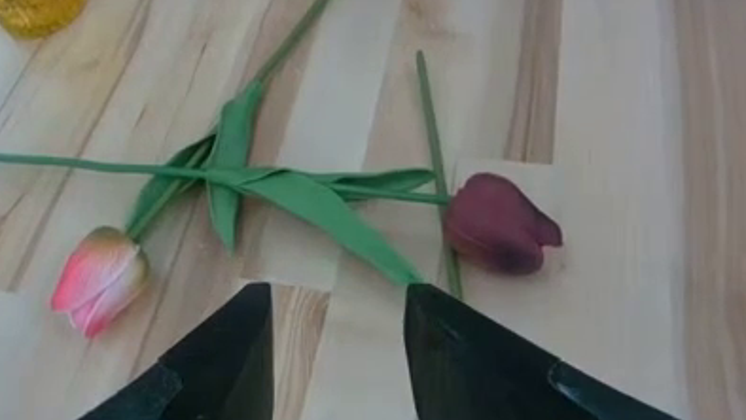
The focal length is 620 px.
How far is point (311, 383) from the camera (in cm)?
25.2
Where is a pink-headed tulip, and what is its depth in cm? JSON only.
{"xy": [101, 279], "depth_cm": 26.4}
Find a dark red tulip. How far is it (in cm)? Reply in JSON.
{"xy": [502, 222], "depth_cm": 24.3}
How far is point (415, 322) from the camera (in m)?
0.098
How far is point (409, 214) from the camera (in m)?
0.283
